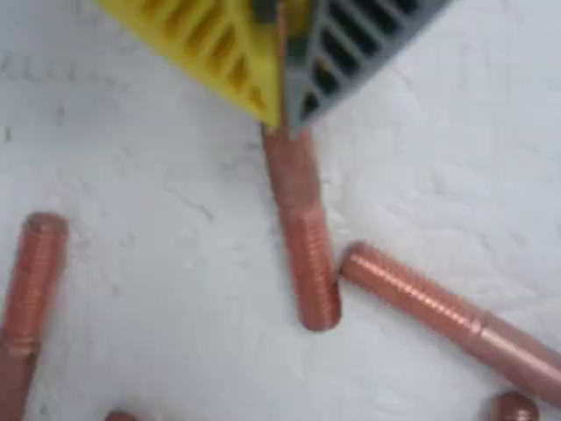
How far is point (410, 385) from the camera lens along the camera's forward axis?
0.125 meters

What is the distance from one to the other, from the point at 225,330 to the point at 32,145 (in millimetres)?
80

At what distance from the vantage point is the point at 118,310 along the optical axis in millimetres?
126

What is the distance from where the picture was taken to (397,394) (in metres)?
0.126

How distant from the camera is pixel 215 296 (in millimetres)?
124

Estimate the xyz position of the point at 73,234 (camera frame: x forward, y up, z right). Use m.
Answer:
(0.122, -0.007, -0.064)

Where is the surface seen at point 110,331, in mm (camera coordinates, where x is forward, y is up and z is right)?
(127, -39, -54)

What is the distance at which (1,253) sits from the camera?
0.123 m

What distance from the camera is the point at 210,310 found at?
12.4 centimetres

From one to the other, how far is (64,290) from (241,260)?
5.7 centimetres

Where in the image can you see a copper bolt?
(302, 238)

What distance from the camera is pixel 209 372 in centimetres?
12.7

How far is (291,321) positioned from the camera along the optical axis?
0.407ft

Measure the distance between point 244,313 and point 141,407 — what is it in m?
0.047

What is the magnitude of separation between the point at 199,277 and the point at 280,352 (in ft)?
0.114
